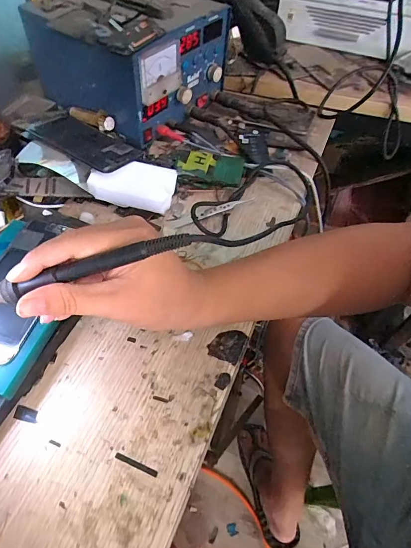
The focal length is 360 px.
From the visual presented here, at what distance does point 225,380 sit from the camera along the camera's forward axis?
331 mm

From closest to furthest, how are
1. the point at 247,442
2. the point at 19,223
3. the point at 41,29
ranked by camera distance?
the point at 19,223
the point at 41,29
the point at 247,442

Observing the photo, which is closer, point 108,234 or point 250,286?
point 108,234

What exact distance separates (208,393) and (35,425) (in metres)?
0.150

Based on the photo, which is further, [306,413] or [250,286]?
[306,413]

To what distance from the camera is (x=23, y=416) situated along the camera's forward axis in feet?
0.986

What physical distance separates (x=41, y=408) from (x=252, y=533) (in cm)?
80.4

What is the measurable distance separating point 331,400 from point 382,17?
2.078 feet

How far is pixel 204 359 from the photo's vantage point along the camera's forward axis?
1.114 feet

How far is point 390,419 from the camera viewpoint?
0.529 metres

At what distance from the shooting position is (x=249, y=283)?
0.320 metres

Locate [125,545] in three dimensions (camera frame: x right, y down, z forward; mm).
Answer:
(-58, 193, 256)

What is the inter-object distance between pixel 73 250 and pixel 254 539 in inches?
36.26

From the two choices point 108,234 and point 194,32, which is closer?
point 108,234

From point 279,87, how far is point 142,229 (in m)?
0.513

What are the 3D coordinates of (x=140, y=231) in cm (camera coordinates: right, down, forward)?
(-4.9, -3.2, 26.5)

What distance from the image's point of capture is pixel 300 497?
795mm

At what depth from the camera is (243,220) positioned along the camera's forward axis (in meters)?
0.440

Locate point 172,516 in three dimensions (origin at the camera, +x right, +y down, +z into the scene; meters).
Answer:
(-0.026, 0.179, 0.269)

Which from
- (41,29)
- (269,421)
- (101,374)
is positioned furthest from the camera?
(269,421)

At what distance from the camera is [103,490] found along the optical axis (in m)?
0.274

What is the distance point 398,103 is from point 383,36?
0.139m

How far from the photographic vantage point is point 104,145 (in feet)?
1.483
